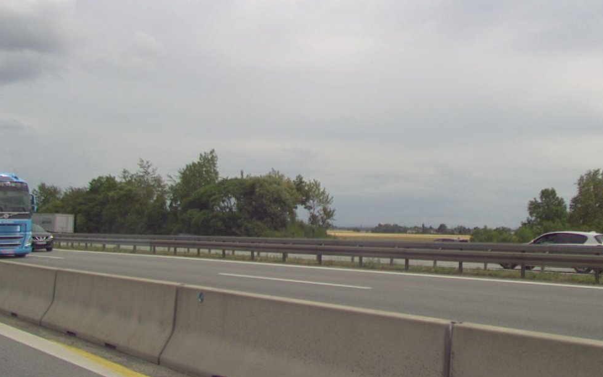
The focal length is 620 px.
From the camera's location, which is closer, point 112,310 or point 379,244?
point 112,310

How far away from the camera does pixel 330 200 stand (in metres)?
73.9

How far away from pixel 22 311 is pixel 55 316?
125 centimetres

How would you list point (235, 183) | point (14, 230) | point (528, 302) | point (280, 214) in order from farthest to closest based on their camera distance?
1. point (235, 183)
2. point (280, 214)
3. point (14, 230)
4. point (528, 302)

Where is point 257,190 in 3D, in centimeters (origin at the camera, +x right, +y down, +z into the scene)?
(-485, 29, 6941)

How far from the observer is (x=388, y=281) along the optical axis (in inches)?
652

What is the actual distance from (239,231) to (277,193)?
6251 millimetres

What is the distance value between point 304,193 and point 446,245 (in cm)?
5376

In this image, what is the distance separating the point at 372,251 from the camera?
67.2 ft

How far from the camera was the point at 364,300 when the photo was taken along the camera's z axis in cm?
1227

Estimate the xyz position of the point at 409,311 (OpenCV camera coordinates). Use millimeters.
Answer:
(1900, 2091, 10695)

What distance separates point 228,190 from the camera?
71.6m

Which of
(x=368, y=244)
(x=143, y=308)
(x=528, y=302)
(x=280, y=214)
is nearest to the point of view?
(x=143, y=308)

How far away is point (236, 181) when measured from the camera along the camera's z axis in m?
76.1

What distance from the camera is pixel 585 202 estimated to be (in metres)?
67.1

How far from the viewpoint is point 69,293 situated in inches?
338

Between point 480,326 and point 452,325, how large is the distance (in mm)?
424

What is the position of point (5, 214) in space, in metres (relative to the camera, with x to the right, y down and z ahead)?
(-13.92, 1.19, 29.13)

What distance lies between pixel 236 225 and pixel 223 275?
175ft

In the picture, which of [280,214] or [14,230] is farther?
[280,214]

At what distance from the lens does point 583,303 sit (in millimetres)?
11820

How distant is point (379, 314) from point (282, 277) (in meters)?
8.04
